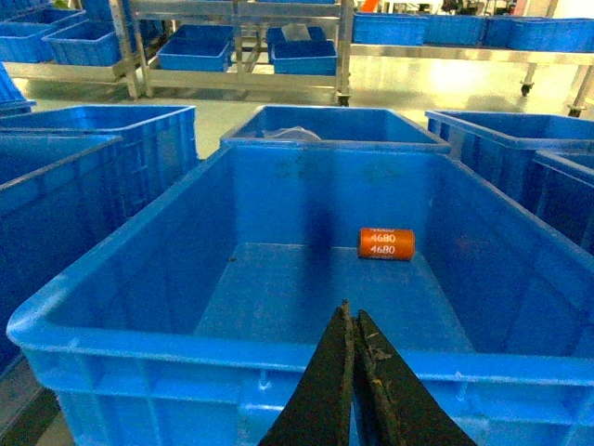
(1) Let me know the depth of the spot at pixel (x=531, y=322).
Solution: 29.1 cm, roughly.
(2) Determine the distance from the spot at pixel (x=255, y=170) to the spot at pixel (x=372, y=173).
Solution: 17.1 cm or so.
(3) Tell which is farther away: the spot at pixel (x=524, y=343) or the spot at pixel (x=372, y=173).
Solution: I'd go with the spot at pixel (x=372, y=173).
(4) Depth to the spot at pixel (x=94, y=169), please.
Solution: 50.4 cm, roughly.
